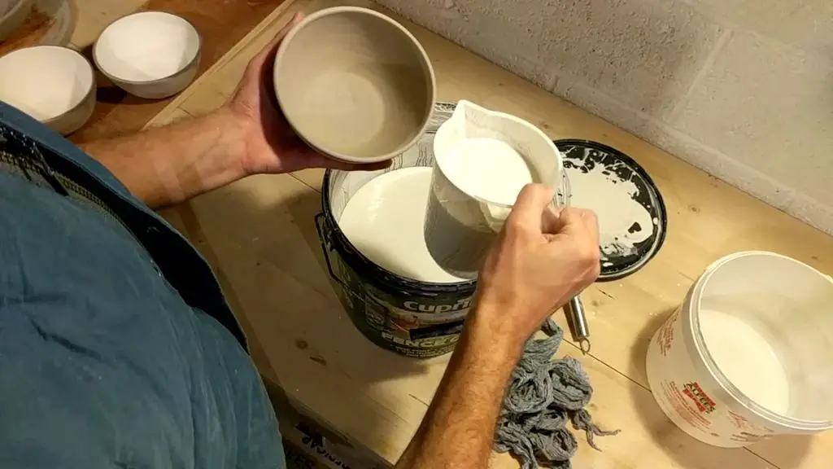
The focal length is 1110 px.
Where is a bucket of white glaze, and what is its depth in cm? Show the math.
Location: (390, 280)
Edge pixels: (378, 170), (411, 356)
Size in the image = sqrt((411 - 378)^2 + (356 - 170)^2) = 189 px
Physical size: about 22.3 cm
Distance = focal length * physical size / size in the image = 1110 * 22.3 / 189 = 131.0 cm
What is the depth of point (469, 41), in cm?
166.6
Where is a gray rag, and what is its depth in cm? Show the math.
Location: (545, 405)
Edge pixels: (540, 464), (553, 322)
Size in the image = sqrt((553 - 540)^2 + (464 - 322)^2) = 143 px
Physical size: about 17.7 cm
Distance = focal length * physical size / size in the image = 1110 * 17.7 / 143 = 137.4 cm
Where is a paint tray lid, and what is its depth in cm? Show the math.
Location: (617, 204)
Edge pixels: (585, 141), (647, 263)
Size in the image = sqrt((647 - 585)^2 + (263 - 141)^2) = 137 px
Physical size: about 18.9 cm
Distance = focal length * physical size / size in the image = 1110 * 18.9 / 137 = 153.1 cm
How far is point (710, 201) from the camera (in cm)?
156.4
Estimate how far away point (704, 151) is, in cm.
156.4
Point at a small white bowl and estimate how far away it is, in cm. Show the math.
Location: (149, 54)
Edge pixels: (93, 53), (199, 55)
Size in the image = sqrt((199 - 93)^2 + (55 - 53)^2) = 106 px
Physical size: about 15.9 cm
Distance = focal length * physical size / size in the image = 1110 * 15.9 / 106 = 166.5 cm
